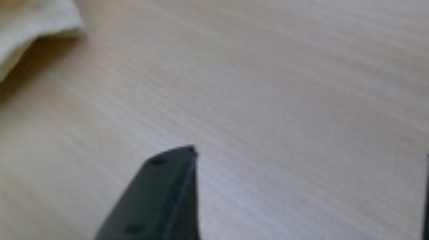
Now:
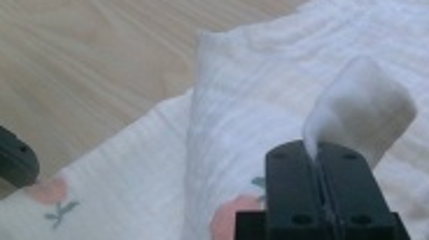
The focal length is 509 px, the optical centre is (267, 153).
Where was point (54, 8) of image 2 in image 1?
out of view
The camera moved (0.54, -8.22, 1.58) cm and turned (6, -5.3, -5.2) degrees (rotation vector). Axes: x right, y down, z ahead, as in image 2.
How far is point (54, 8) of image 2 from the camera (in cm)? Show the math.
Match in image 1: out of view, so can't triangulate
Depth by eye ≈ 33.4 cm
